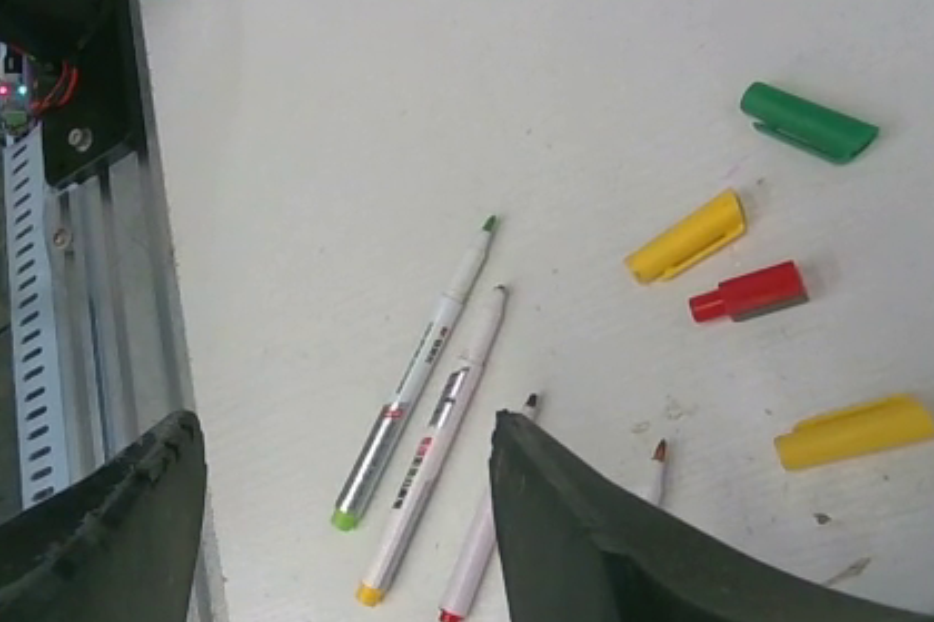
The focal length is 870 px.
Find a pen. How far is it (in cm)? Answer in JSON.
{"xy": [370, 465], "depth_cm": 33.7}
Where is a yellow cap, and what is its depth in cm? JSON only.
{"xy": [717, 223], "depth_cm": 28.4}
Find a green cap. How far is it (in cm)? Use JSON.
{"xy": [786, 116], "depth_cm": 28.0}
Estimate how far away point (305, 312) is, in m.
0.377
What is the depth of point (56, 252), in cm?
48.0
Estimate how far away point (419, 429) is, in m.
0.337
